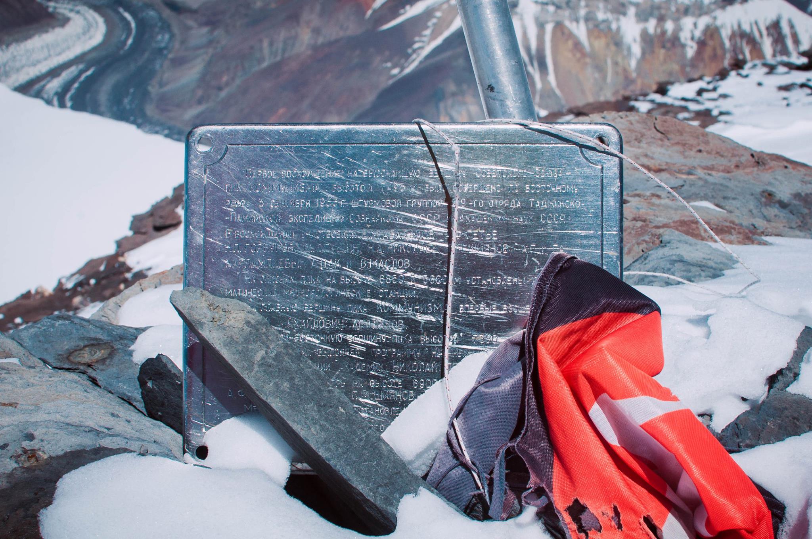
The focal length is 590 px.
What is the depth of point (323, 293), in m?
0.622
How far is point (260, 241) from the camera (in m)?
0.624
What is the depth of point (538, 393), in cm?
51.3
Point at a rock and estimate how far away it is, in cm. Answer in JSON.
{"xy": [303, 407], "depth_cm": 50.6}
